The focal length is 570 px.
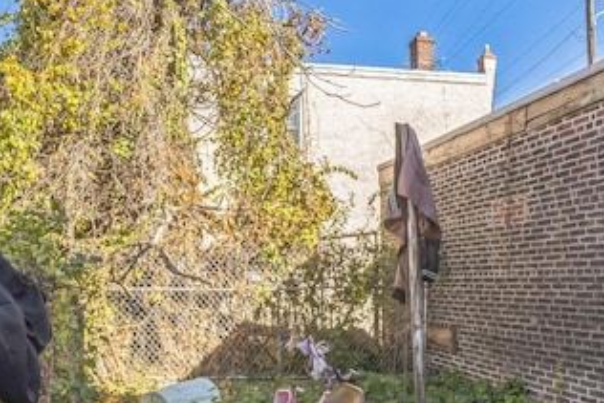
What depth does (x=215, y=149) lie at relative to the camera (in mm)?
8227

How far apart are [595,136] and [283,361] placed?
4807mm

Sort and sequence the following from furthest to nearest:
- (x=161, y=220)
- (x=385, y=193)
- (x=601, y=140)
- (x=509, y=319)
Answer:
(x=385, y=193)
(x=161, y=220)
(x=509, y=319)
(x=601, y=140)

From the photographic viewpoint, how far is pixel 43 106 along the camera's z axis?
6650 mm

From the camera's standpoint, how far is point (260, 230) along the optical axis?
785 cm

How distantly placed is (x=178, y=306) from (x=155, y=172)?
1.75 m

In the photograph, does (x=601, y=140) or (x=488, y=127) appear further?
(x=488, y=127)

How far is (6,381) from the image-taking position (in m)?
2.03

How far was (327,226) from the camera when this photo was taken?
8519 millimetres

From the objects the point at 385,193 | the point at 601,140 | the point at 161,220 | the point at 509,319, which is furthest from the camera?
the point at 385,193

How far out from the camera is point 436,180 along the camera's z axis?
8.07 metres

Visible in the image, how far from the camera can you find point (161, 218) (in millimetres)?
7444

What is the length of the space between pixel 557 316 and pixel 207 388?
375cm

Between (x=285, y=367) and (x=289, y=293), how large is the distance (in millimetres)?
1046

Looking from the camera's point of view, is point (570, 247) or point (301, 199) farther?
point (301, 199)

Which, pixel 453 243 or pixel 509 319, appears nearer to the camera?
pixel 509 319

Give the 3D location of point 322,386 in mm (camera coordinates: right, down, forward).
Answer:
(252, 2293, 6765)

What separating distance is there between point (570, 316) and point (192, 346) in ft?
15.4

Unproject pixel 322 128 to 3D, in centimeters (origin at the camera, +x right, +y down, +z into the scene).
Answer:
(46, -149, 1255)

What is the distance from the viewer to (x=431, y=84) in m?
13.3

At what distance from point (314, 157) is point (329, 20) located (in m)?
3.99

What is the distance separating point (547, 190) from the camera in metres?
5.92

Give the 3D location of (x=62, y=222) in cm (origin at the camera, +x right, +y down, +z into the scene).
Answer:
(-209, 21, 514)
